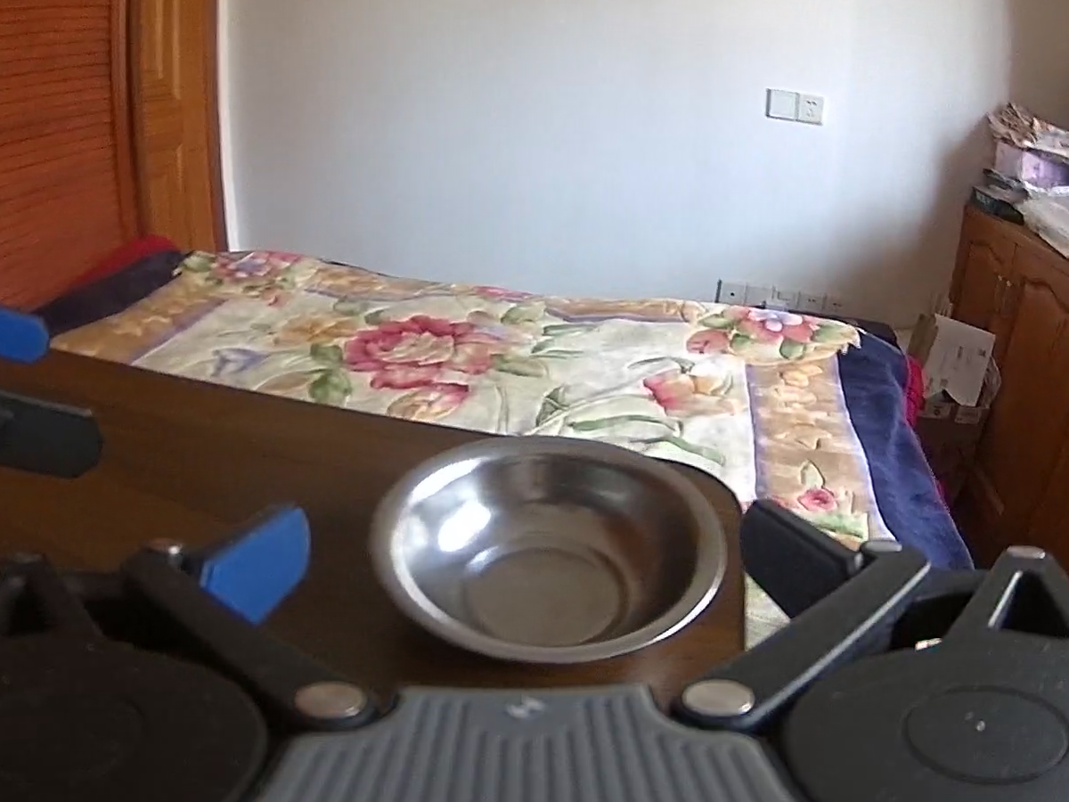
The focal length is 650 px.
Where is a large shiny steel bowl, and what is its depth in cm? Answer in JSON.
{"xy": [522, 549], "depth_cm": 27.2}
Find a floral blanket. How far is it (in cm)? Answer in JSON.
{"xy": [735, 392], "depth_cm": 100.6}
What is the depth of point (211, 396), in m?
0.39
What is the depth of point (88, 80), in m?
1.01
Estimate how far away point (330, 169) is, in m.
2.12
